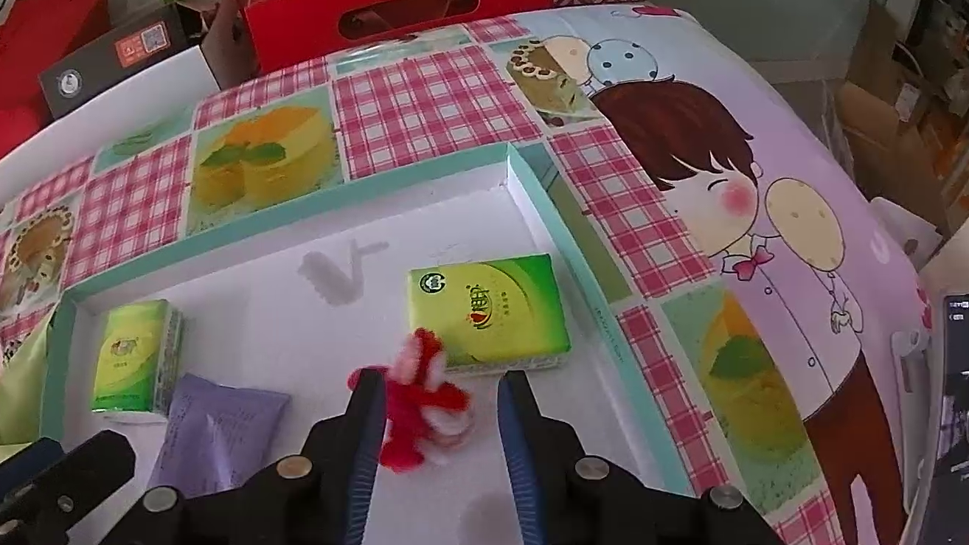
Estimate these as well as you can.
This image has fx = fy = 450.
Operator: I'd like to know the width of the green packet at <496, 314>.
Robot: 0.063 m
